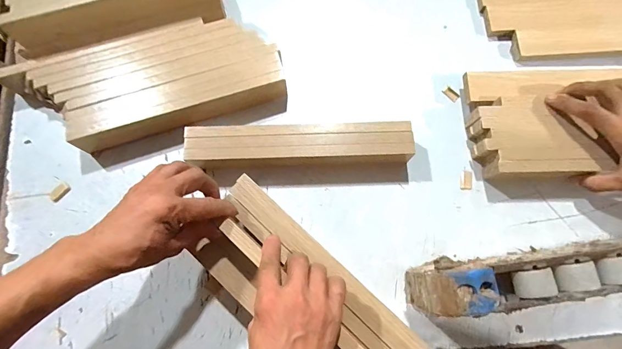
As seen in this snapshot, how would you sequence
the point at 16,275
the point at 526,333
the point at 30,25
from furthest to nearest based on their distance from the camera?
the point at 30,25
the point at 526,333
the point at 16,275

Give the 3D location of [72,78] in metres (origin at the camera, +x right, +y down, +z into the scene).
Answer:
(-0.341, -0.138, 0.484)

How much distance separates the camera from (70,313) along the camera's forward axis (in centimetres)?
44.9

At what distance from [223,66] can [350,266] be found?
32.9cm

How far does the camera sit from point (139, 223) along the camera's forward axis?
1.052 ft

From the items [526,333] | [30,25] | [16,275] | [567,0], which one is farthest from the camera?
[567,0]

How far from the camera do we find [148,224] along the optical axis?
0.319 metres

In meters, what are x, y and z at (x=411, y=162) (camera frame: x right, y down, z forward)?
(0.145, -0.018, 0.488)

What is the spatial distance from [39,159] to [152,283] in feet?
0.845

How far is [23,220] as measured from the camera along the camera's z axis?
479mm

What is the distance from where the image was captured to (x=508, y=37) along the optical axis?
533mm

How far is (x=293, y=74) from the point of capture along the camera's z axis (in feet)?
1.648

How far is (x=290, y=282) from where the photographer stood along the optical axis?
1.040ft

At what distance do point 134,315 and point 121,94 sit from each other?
0.998 ft

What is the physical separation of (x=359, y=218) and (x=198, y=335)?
0.258 m

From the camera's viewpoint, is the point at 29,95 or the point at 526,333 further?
the point at 29,95

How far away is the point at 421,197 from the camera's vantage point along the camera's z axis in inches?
18.43

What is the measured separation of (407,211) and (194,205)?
0.279 m

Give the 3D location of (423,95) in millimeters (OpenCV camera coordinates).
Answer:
(174, -123, 522)

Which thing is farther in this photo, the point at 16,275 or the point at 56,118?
the point at 56,118

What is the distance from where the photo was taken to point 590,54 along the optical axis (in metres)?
0.519

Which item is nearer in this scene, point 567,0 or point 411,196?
point 411,196

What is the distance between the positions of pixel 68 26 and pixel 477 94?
59.6 centimetres
